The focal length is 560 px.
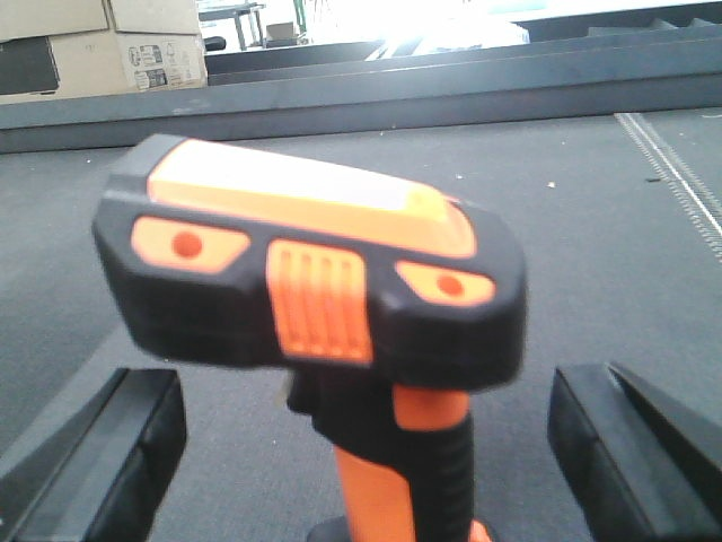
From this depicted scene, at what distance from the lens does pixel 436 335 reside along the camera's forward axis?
124 millimetres

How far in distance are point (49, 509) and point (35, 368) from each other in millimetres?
359

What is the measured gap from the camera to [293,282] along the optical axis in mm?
120

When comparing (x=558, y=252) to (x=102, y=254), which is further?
(x=558, y=252)

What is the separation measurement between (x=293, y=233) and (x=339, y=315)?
2.1 cm

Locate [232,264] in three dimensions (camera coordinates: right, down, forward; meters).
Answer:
(-0.027, 0.002, 0.119)

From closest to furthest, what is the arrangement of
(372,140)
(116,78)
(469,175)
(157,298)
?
(157,298) → (469,175) → (372,140) → (116,78)

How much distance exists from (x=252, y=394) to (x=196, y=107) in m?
0.575

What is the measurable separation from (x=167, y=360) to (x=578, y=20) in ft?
5.875

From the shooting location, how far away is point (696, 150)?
1.860ft

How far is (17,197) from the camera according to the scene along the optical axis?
71.1 cm

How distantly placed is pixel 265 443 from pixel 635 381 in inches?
9.21

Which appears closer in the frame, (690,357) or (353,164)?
(690,357)

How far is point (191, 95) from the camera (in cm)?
79.3

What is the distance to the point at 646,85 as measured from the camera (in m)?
0.673

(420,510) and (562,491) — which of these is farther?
(562,491)

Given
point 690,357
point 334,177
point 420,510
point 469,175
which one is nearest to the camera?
point 334,177

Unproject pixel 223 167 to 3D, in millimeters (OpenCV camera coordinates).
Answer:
(-33, -21, 137)

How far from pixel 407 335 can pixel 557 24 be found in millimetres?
1759

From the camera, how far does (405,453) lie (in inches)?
6.37

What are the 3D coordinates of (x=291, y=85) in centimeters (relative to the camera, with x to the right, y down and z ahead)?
(-9.4, -22.9, 76.0)

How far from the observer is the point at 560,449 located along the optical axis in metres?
0.108

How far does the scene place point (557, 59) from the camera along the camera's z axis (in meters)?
0.682
